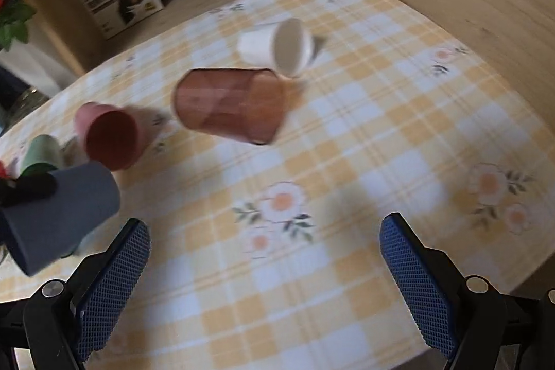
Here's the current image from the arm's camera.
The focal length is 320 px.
Which word wrongly describes where the green cup near column 42, row 158 is relative to the small white cup near column 282, row 47, left or right? -> right
Would it be wrong to deny that the small white cup near column 282, row 47 is to the left of the red cup near column 108, row 133, from the camera's perspective? -> no
To hold on to the green cup near column 42, row 158 with a single half-width crop, which side should I cut away, left or right? -> right
To set a sponge in the same half of the image as the red cup near column 108, row 133, should the robot put it in the left or right half? -> left
